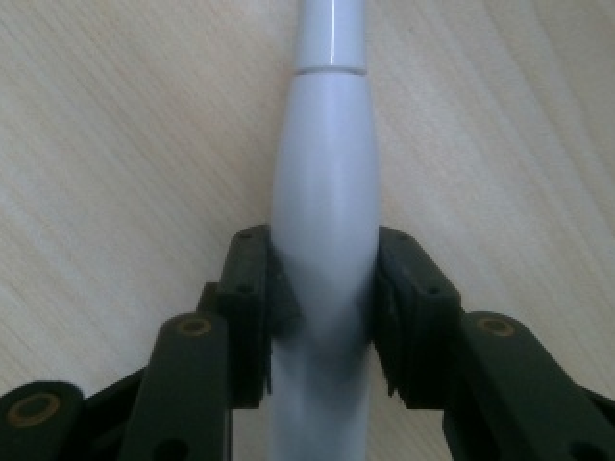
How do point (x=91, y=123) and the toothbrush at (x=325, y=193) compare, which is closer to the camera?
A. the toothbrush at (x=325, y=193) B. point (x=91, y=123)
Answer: A
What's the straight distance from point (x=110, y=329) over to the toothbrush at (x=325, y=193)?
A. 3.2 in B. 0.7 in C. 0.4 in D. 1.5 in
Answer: A
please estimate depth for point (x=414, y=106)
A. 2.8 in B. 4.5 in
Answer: B
